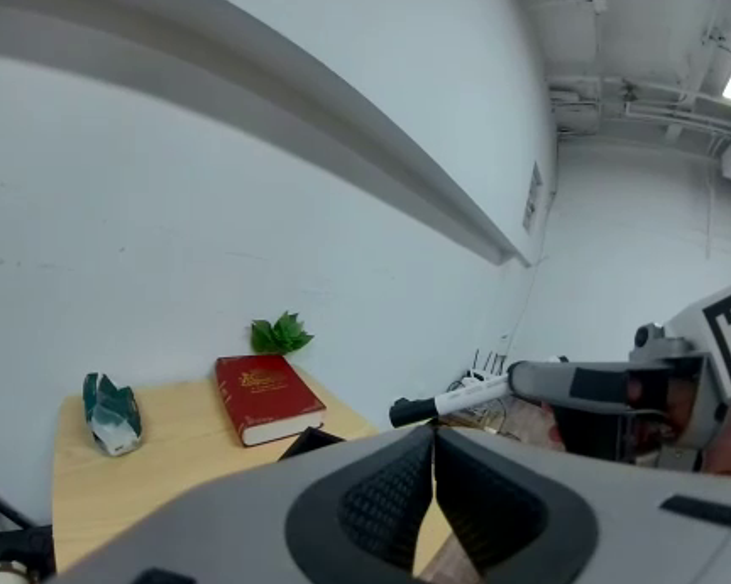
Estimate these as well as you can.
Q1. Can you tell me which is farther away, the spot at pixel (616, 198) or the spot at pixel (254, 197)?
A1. the spot at pixel (616, 198)

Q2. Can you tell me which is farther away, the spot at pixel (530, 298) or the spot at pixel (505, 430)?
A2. the spot at pixel (530, 298)

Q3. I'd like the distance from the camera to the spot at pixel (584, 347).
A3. 1.85 m

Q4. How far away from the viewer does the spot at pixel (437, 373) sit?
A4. 1.61 m

